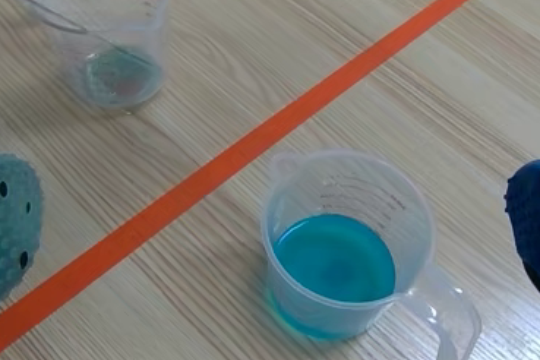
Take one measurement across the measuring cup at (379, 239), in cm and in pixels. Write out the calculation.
Physical size ≈ 9.9 cm
Edges: (333, 338), (408, 180)
Size in pixels = √((408 − 333)² + (338 − 180)²) = 175 px
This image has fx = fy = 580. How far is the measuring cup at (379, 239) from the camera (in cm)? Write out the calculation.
Depth = focal length × physical size ÷ size in pixels = 580 × 9.9 ÷ 175 = 32.8 cm
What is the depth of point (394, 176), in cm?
31.7
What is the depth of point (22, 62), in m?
0.43
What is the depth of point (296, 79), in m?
0.46
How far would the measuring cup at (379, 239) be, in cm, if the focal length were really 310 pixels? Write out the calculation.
Depth = focal length × physical size ÷ size in pixels = 310 × 9.9 ÷ 175 = 17.5 cm
